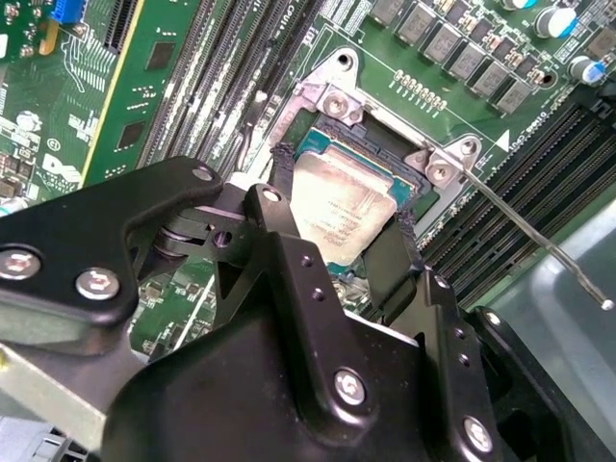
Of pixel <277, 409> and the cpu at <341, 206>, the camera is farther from the cpu at <341, 206>.
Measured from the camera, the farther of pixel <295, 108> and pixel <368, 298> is pixel <368, 298>.
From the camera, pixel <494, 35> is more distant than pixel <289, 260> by 41 mm.
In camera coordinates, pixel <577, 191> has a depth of 147 mm.
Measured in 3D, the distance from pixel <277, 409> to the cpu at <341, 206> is 95 mm.
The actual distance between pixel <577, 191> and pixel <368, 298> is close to 97 mm.
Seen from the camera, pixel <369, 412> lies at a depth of 60 mm.
